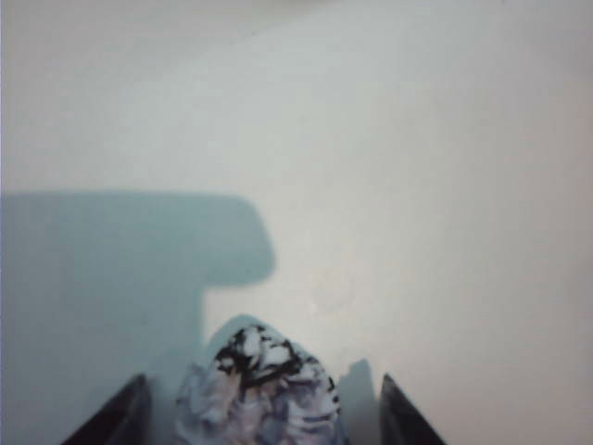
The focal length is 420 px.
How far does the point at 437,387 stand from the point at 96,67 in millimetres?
132

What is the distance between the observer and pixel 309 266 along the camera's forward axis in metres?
0.119

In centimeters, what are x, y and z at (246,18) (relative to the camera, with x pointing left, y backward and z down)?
(1.7, -12.6, -6.1)

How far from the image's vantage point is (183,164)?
118mm

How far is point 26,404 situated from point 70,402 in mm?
11

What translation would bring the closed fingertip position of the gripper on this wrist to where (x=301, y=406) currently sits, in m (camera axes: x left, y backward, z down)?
(-0.009, 0.000, 0.003)

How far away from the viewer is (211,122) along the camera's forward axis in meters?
0.121

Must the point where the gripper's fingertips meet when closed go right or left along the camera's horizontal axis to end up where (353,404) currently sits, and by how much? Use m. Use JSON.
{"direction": "right", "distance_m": 0.023}

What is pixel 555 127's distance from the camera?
0.136 metres

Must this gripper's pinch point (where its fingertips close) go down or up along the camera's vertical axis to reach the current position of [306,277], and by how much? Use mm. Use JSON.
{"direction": "up", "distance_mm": 23}

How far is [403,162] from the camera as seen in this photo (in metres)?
0.127

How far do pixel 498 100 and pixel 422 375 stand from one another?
8.8 centimetres

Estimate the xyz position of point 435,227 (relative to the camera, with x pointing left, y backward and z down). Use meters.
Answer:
(-0.039, -0.126, 0.001)

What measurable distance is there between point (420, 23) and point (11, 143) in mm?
124

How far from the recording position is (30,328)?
10.7 centimetres

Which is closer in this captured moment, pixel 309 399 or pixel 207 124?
pixel 309 399

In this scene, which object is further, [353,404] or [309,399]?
[353,404]

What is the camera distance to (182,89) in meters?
0.121

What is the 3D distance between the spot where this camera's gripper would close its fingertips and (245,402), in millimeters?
5

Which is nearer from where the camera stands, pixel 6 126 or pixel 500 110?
pixel 6 126

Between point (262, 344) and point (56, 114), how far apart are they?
0.083m

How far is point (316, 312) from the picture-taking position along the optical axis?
0.118 meters

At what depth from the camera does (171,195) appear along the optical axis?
11.6 cm

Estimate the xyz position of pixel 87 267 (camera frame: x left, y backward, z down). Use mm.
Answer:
(57, -111, 12)
